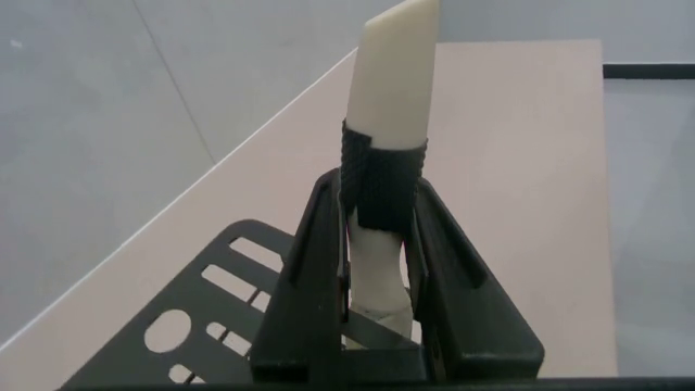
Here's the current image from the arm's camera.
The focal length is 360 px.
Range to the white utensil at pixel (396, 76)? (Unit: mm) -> Roughly 72 millimetres from the viewpoint.
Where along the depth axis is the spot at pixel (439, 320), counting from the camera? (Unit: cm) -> About 7.1 centimetres.
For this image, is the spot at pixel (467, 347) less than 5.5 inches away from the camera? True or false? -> True.
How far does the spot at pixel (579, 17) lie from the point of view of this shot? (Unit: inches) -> Close to 74.2 inches.
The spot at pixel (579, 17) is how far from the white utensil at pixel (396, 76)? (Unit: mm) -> Looks like 2396 millimetres.
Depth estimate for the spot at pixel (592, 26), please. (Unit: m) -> I'd estimate 1.923 metres.
